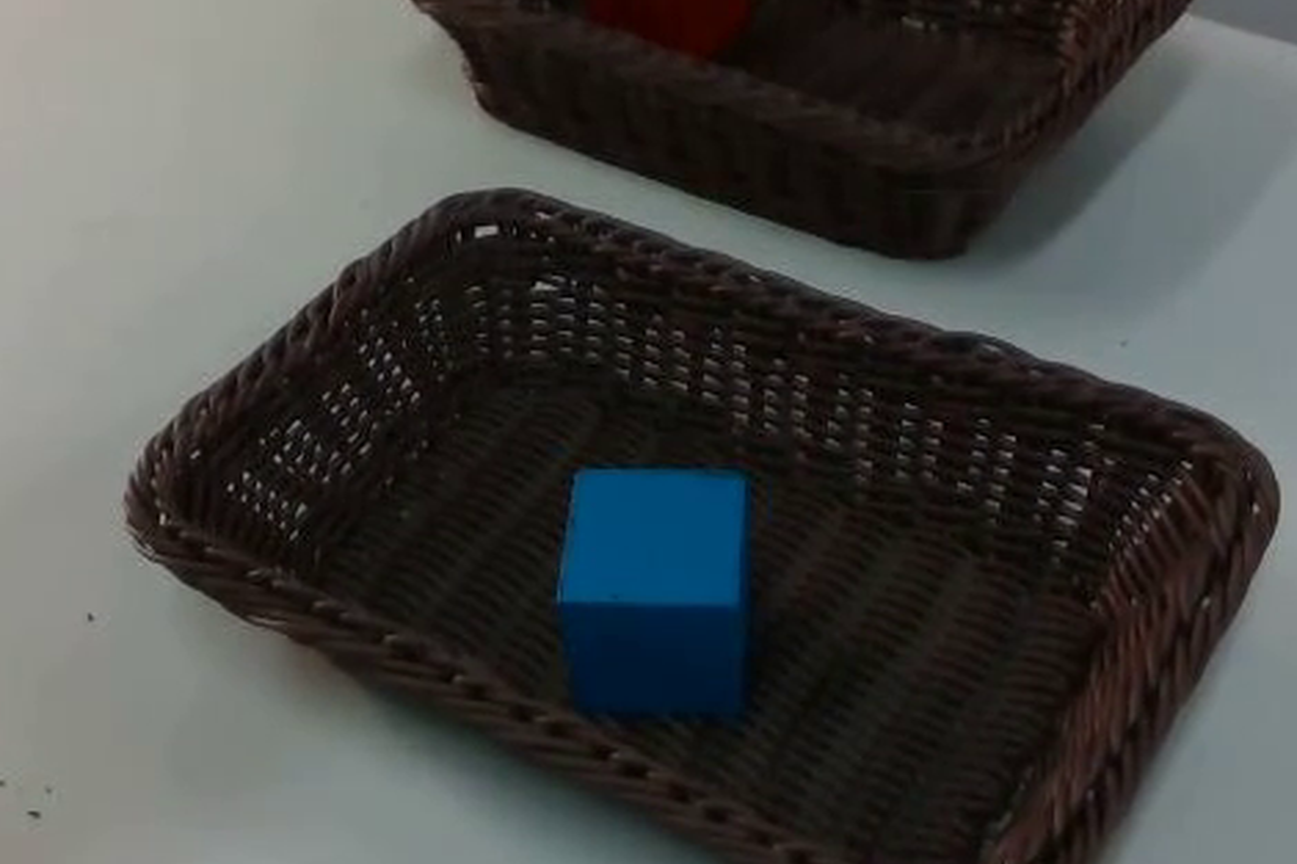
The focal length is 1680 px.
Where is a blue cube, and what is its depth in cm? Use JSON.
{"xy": [655, 570], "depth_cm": 45.2}
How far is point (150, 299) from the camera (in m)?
0.649
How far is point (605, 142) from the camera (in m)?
0.674
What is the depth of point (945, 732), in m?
0.474
